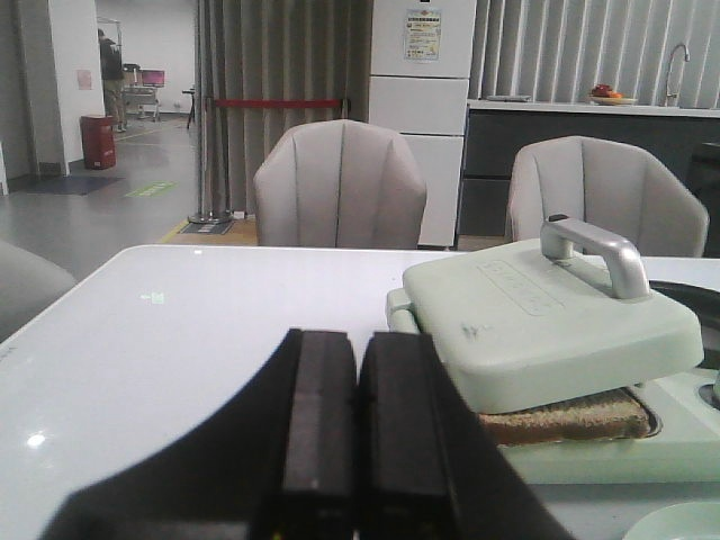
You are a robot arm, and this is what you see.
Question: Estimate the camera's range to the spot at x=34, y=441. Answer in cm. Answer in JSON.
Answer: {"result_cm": 43.1}

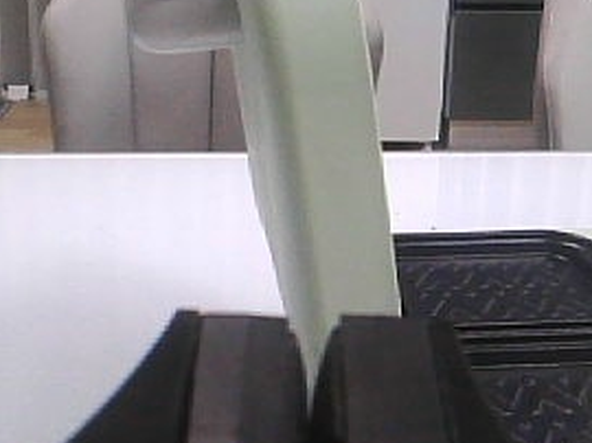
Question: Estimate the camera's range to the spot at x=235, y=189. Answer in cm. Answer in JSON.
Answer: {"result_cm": 86.0}

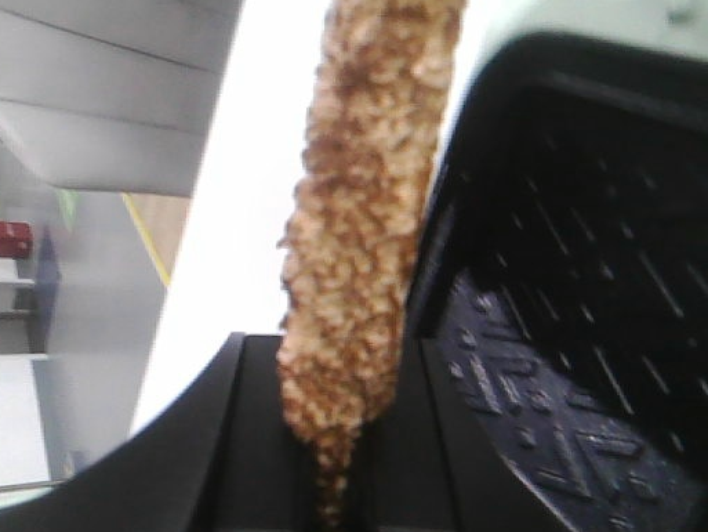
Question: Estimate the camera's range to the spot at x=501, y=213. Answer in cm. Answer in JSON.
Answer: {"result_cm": 20.9}

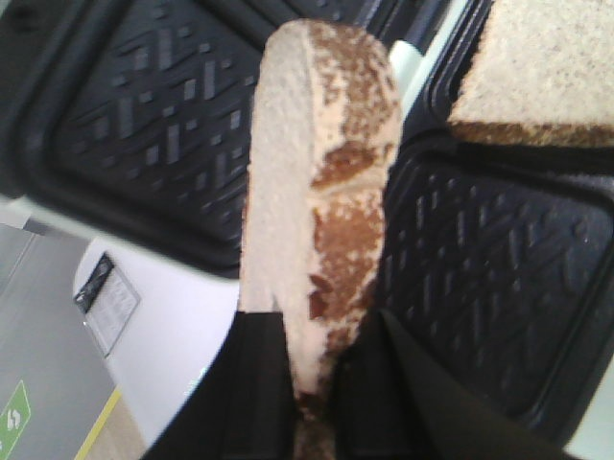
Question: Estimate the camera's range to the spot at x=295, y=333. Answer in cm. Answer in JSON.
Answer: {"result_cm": 9.3}

